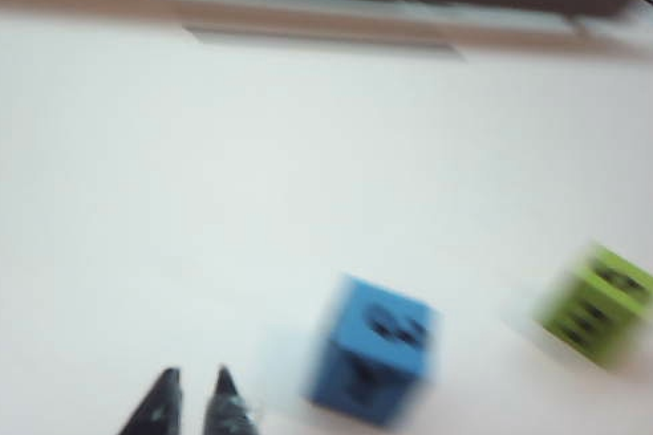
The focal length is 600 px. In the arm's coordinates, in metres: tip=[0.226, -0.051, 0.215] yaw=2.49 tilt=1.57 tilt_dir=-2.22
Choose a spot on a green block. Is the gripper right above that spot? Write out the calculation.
Green block: pixel (609, 295)
Going straight down, the gripper lands: below the image
Error right in the image ≈ 0.260 m
Error up in the image ≈ 0.232 m
Image right, in the arm's axes = (cos(yaw), sin(yaw)) = (cos(2.49), sin(2.49)) = (-0.795, 0.606)
Image up, in the arm's axes = (-sin(yaw), cos(yaw)) = (-0.606, -0.795)
Move = error right × image right + error up × image up = 0.260 × (-0.795, 0.606) + 0.232 × (-0.606, -0.795) = (-0.347, -0.027) m
New position = tip + move = (0.226, -0.051) + (-0.347, -0.027) = (-0.121, -0.078) m
Distance to move = √((-0.347)² + (-0.027)²) = 0.348 m
Lined up (within 0.02 m)? 0.348 ≥ 0.02, so no
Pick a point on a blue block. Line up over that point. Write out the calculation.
Blue block: pixel (373, 356)
Going straight down, the gripper lands: below the image
Error right in the image ≈ 0.092 m
Error up in the image ≈ 0.153 m
Image right, in the arm's axes = (cos(yaw), sin(yaw)) = (cos(2.49), sin(2.49)) = (-0.795, 0.606)
Image up, in the arm's axes = (-sin(yaw), cos(yaw)) = (-0.606, -0.795)
Move = error right × image right + error up × image up = 0.092 × (-0.795, 0.606) + 0.153 × (-0.606, -0.795) = (-0.166, -0.066) m
New position = tip + move = (0.226, -0.051) + (-0.166, -0.066) = (0.060, -0.117) m
Distance to move = √((-0.166)² + (-0.066)²) = 0.179 m
Lined up before moving (within 0.02 m)? 0.179 ≥ 0.02, so no
